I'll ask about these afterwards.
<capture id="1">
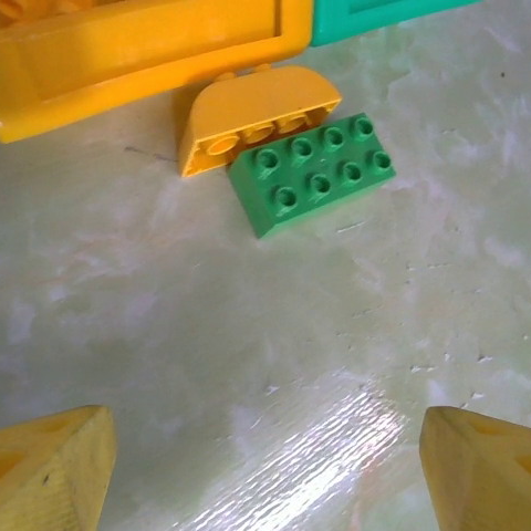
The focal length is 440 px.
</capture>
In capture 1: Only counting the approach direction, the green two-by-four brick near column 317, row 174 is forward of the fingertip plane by 10 centimetres.
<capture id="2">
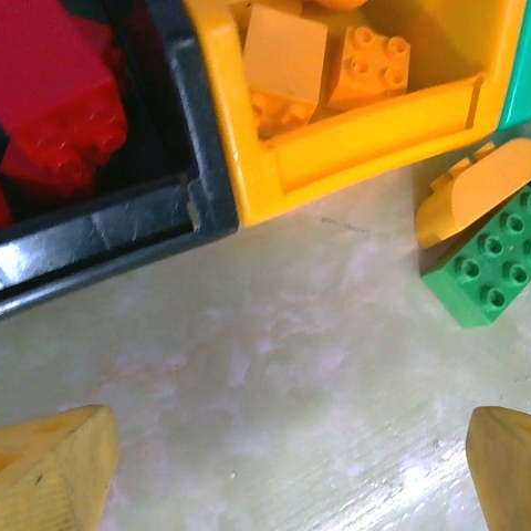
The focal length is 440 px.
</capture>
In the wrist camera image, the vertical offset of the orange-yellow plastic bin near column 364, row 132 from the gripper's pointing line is 4 centimetres up.
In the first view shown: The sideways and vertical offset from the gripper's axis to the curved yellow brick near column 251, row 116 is 1 centimetre left and 4 centimetres up.
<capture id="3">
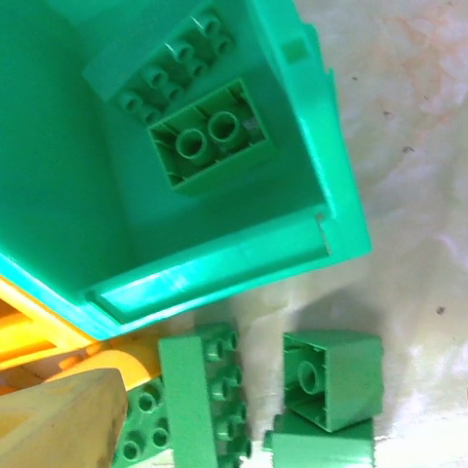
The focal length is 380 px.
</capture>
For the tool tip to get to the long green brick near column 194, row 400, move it 4 centimetres left, 5 centimetres down and 4 centimetres forward.
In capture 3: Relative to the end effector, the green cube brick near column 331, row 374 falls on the right.
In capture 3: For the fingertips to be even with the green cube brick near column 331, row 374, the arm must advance 4 centimetres.
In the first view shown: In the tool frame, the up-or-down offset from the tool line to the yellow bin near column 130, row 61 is 6 centimetres up.
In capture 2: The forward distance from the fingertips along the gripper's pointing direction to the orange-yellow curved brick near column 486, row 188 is 10 centimetres.
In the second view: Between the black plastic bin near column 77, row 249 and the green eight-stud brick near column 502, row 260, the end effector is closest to the black plastic bin.
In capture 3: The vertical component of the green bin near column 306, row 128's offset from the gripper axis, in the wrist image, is 5 centimetres up.
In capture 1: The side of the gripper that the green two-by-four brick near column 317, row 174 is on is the right.
